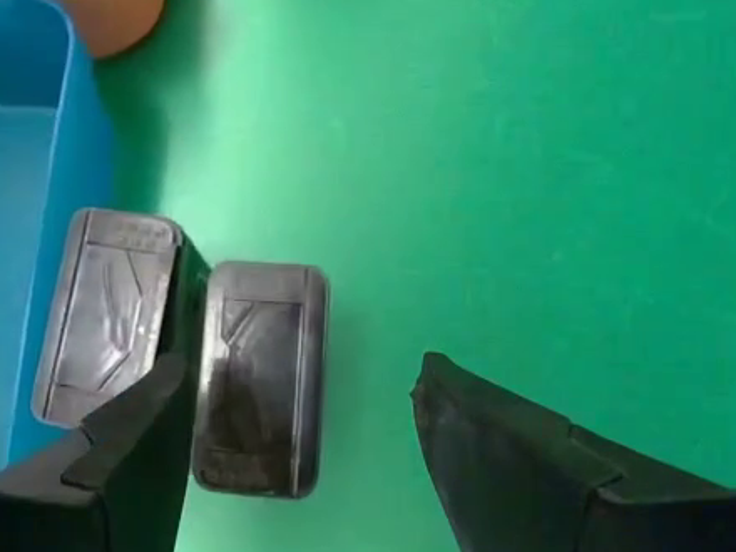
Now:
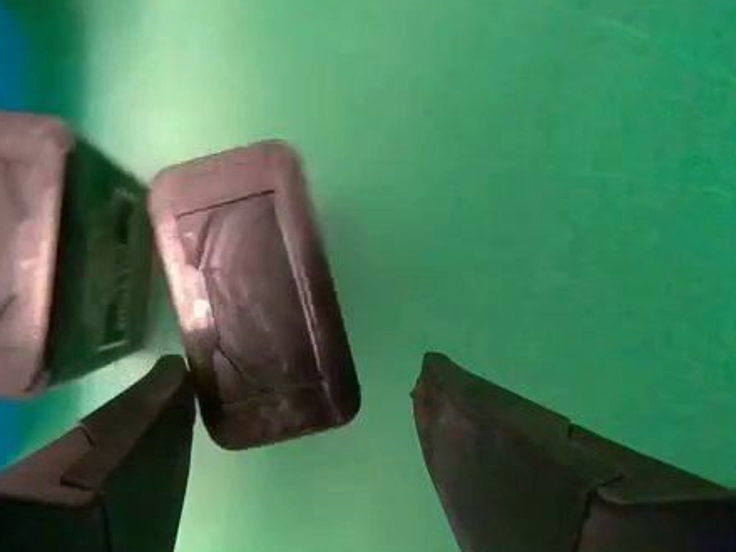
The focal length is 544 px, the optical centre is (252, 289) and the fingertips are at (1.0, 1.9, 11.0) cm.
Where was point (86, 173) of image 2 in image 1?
[184, 261]
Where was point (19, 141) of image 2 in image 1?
[144, 236]
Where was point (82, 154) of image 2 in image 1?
[185, 248]
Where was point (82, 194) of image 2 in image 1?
[181, 278]
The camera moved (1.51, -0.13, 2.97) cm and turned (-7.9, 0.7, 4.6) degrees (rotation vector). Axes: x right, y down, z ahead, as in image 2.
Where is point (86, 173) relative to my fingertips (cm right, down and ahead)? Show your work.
Match in image 1: (184, 261)
Lens distortion: small
With the camera's turn undone = (184, 261) rotated by (7.9, -0.7, -4.6) degrees = (171, 191)
Shift in x = 171 − 86 = 85 px
Pixels from centre = 171 − 252 = -81 px
Depth = (focal length × move right − pixels from centre × move ahead) / shift = (544 × 1.51 − (-81) × 2.97) / 85 = (821.44 − (-240.57)) / 85 = 1062.01 / 85 = 12.5 cm
Right of the camera = (x − centre x) × depth / focal length = (86 − 252) × 12.5 / 544 = -3.8 cm
Down from the camera = (y − centre y) × depth / focal length = (173 − 289) × 12.5 / 544 = -2.7 cm
Offset = (right, down, depth) − fingertips = (-3.8, -2.7, 12.5) − (1.0, 1.9, 11.0) = (-4.8, -4.6, 1.5) cm
Between the fingers? no
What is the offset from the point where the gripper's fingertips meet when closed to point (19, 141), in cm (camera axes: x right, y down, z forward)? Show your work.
Match in image 1: (144, 236)
Lens distortion: small
With the camera's turn undone = (144, 236) rotated by (7.9, -0.7, -4.6) degrees = (128, 168)
Shift in x = 128 − 19 = 109 px
Pixels from centre = 128 − 252 = -124 px
Depth = (focal length × move right − pixels from centre × move ahead) / shift = (544 × 1.51 − (-124) × 2.97) / 109 = (821.44 − (-368.28)) / 109 = 1189.72 / 109 = 10.9 cm
Right of the camera = (x − centre x) × depth / focal length = (19 − 252) × 10.9 / 544 = -4.7 cm
Down from the camera = (y − centre y) × depth / focal length = (141 − 289) × 10.9 / 544 = -3.0 cm
Offset = (right, down, depth) − fingertips = (-4.7, -3.0, 10.9) − (1.0, 1.9, 11.0) = (-5.7, -4.9, -0.1) cm
Between the fingers? no
